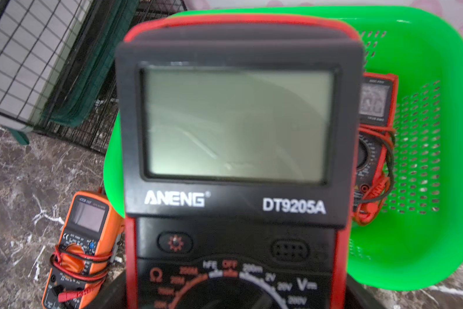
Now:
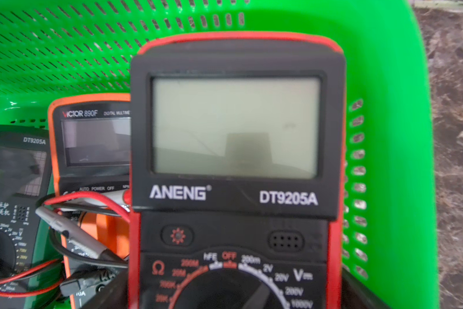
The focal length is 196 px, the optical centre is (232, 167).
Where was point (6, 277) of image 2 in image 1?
hidden
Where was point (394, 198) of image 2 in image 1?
[456, 113]
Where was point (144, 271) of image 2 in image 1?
moved
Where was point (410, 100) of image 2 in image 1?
out of view
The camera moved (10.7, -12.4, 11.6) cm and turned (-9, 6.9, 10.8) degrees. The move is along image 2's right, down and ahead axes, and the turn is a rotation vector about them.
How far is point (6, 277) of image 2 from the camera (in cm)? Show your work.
In image 1: hidden, so can't triangulate
Depth ≈ 15.5 cm
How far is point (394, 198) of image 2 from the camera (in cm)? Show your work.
In image 1: (456, 113)
Lens distortion: small
Without the rotation = (456, 113) rotated by (9, -6.9, -10.8) degrees = (405, 49)
Disparity in y = 49 - 198 = -149 px
Pixels from centre = 49 - 167 = -118 px
Depth = (focal length * move down - pixels from centre * move ahead) / disparity = (196 * (-12.4) - (-118) * 11.6) / (-149) = (-2430.4 - (-1368.8)) / (-149) = -1061.6 / (-149) = 7.1 cm
